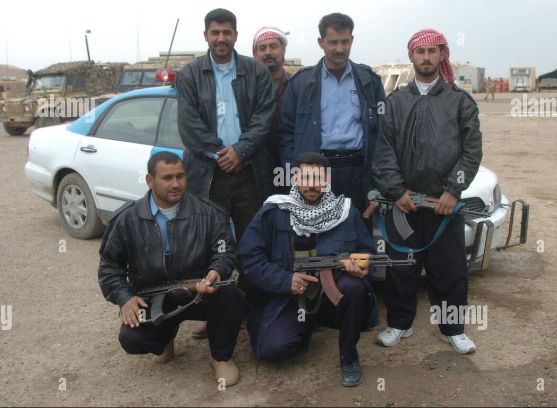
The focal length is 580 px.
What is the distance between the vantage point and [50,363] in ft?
11.2

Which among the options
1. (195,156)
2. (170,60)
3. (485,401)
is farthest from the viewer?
(170,60)

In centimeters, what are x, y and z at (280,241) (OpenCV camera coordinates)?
(1, 21, 325)

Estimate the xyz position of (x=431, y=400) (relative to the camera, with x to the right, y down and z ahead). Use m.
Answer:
(0.75, 0.96, 2.83)

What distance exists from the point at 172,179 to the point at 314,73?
1173mm

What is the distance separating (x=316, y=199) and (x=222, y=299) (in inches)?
29.5

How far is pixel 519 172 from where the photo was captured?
30.0ft

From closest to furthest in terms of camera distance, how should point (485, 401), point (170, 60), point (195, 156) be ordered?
point (485, 401), point (195, 156), point (170, 60)

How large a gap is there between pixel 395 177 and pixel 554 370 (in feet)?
4.39

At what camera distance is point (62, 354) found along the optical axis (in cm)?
352

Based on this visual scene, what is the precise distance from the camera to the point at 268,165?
3.75 metres

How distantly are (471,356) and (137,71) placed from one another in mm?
14159

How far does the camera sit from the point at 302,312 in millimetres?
3229

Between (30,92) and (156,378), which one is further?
(30,92)

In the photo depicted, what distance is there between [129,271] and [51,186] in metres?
3.15

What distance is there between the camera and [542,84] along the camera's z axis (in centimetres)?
4768

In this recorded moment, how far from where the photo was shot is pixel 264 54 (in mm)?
4154

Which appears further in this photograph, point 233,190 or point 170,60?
point 170,60

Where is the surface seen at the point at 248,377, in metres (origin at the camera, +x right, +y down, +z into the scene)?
(-0.16, 0.94, 3.17)

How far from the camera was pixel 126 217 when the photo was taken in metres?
3.14

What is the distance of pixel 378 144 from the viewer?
11.1 feet

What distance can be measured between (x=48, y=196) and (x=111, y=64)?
55.3 ft
